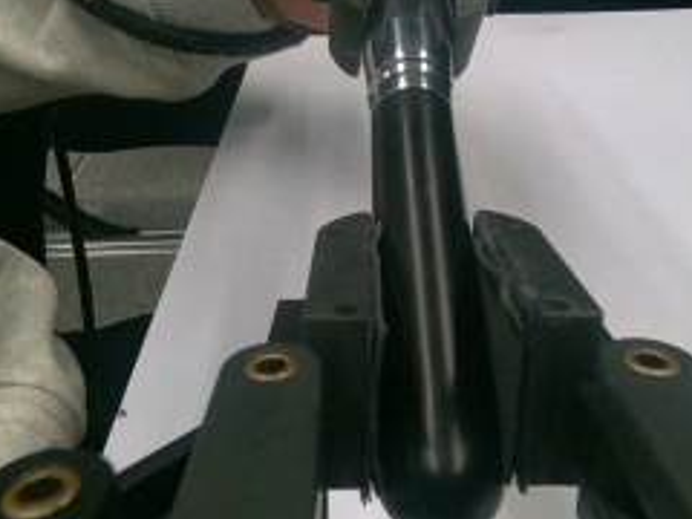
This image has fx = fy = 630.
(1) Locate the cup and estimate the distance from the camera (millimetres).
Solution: cup not visible
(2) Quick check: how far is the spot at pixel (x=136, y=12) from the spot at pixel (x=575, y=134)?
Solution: 236 mm
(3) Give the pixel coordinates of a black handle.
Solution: (x=422, y=312)
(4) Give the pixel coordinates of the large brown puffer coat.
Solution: no large brown puffer coat in view
